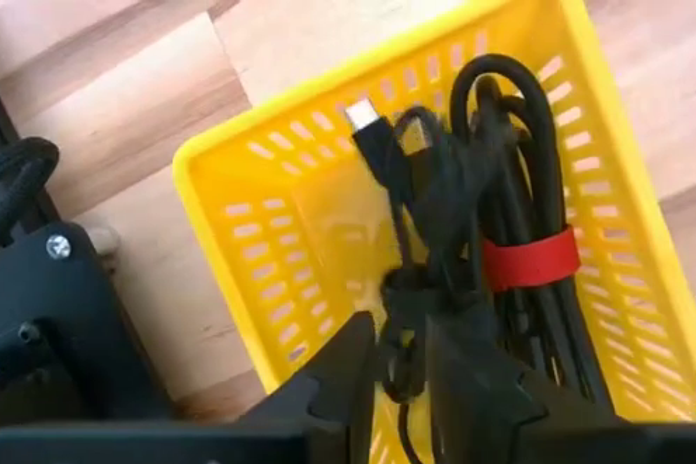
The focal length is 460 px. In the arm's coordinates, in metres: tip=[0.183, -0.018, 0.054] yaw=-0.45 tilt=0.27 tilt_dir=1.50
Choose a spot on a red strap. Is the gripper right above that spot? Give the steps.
Red strap: at (526, 260)
Where the gripper would land: (405, 307)
Error right in the picture ≈ 0.034 m
Error up in the picture ≈ 0.017 m
Picture right, in the arm's axes = (cos(yaw), sin(yaw)) = (cos(-0.45), sin(-0.45)) = (0.900, -0.435)
Picture up, in the arm's axes = (-sin(yaw), cos(yaw)) = (0.435, 0.900)
Move = error right * picture right + error up * picture up = 0.034 * (0.900, -0.435) + 0.017 * (0.435, 0.900) = (0.038, 0.001) m
Goal = tip + move = (0.183, -0.018) + (0.038, 0.001) = (0.221, -0.017) m
Length of the move = sqrt(0.038^2 + 0.001^2) = 0.038 m
Lined up (within 0.02 m)? 0.038 >= 0.02, so no
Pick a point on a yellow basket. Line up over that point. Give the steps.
Yellow basket: at (289, 239)
Where the gripper would land: (405, 307)
Error right in the picture ≈ -0.042 m
Error up in the picture ≈ 0.020 m
Picture right, in the arm's axes = (cos(yaw), sin(yaw)) = (cos(-0.45), sin(-0.45)) = (0.900, -0.435)
Picture up, in the arm's axes = (-sin(yaw), cos(yaw)) = (0.435, 0.900)
Move = error right * picture right + error up * picture up = -0.042 * (0.900, -0.435) + 0.020 * (0.435, 0.900) = (-0.029, 0.036) m
Goal = tip + move = (0.183, -0.018) + (-0.029, 0.036) = (0.154, 0.018) m
Length of the move = sqrt((-0.029)^2 + 0.036^2) = 0.046 m
Lined up to begin with (within 0.02 m)? 0.046 >= 0.02, so no
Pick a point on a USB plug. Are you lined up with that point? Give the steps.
USB plug: at (368, 121)
Where the gripper would land: (405, 307)
Error right in the picture ≈ -0.010 m
Error up in the picture ≈ 0.055 m
Picture right, in the arm's axes = (cos(yaw), sin(yaw)) = (cos(-0.45), sin(-0.45)) = (0.900, -0.435)
Picture up, in the arm's axes = (-sin(yaw), cos(yaw)) = (0.435, 0.900)
Move = error right * picture right + error up * picture up = -0.010 * (0.900, -0.435) + 0.055 * (0.435, 0.900) = (0.015, 0.054) m
Goal = tip + move = (0.183, -0.018) + (0.015, 0.054) = (0.198, 0.036) m
Length of the move = sqrt(0.015^2 + 0.054^2) = 0.056 m
Lined up (within 0.02 m)? 0.056 >= 0.02, so no
